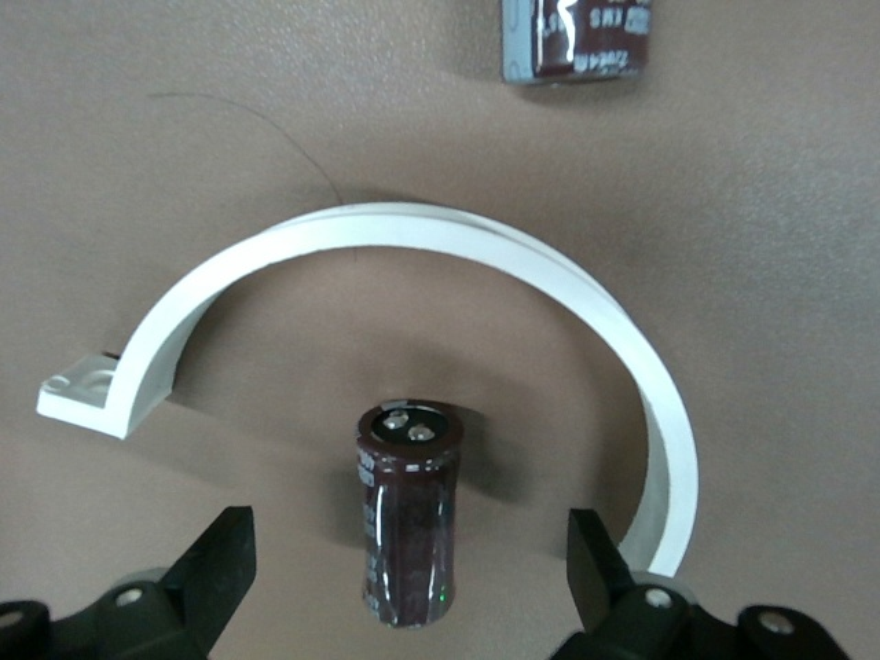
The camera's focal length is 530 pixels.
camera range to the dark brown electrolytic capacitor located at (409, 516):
14.2 cm
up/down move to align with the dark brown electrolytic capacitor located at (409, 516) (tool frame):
1.6 cm up
